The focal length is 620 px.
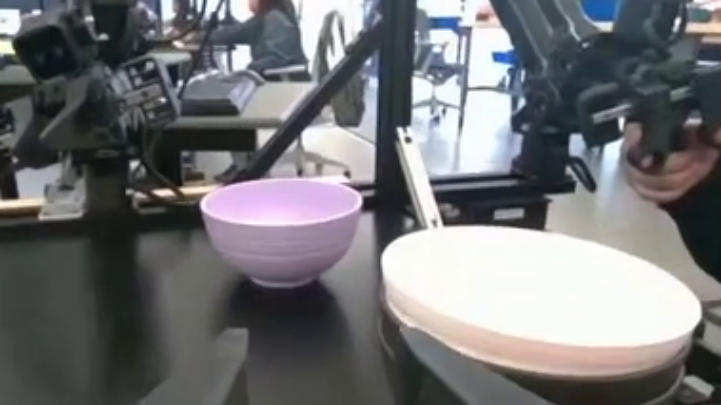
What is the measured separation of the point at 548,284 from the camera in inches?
13.31

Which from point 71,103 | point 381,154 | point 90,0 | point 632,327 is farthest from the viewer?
point 381,154

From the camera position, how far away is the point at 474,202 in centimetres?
89.5

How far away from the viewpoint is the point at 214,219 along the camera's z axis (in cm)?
52.4

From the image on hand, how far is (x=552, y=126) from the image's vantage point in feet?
2.96

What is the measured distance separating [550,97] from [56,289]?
66.6 cm

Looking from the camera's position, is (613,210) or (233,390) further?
(613,210)

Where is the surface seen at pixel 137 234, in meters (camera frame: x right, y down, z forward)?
(-0.259, 0.037, 0.688)

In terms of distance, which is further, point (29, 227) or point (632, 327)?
point (29, 227)

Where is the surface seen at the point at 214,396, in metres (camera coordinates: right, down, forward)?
(-0.018, 0.024, 0.074)

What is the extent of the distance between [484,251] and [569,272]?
4.6 centimetres

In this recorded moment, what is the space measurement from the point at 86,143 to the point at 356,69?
1.306 ft

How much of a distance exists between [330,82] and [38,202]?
16.67 inches

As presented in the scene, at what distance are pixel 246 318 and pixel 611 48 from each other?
1.730ft

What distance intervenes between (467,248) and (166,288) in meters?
0.31

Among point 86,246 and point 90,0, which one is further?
point 86,246

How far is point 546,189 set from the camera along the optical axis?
3.077 ft

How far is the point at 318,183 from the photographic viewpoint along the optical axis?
634 millimetres

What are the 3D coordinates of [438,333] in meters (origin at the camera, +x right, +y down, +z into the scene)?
(0.035, 0.061, 0.287)

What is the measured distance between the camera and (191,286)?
0.56m

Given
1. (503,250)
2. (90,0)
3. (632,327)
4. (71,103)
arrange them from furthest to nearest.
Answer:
1. (90,0)
2. (71,103)
3. (503,250)
4. (632,327)

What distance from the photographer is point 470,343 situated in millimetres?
277

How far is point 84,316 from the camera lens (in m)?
0.49
